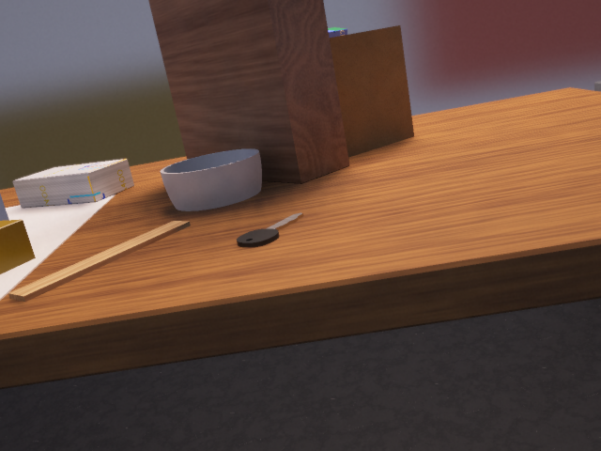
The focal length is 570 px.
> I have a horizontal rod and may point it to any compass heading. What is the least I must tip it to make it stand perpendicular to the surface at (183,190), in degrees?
approximately 6 degrees
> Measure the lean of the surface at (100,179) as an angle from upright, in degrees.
approximately 0 degrees
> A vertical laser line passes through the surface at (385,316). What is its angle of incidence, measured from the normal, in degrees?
approximately 90 degrees
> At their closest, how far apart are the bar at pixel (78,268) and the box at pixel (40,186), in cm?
approximately 17.5 centimetres
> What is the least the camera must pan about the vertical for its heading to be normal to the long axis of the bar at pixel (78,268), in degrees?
approximately 54 degrees
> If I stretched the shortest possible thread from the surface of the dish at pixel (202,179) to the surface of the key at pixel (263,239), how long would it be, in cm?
approximately 8.4 centimetres
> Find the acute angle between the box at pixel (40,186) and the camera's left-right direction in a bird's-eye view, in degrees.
approximately 24 degrees
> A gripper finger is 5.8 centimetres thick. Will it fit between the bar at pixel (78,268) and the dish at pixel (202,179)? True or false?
false
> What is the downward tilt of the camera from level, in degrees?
approximately 16 degrees
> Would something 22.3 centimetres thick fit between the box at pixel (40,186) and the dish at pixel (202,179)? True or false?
false
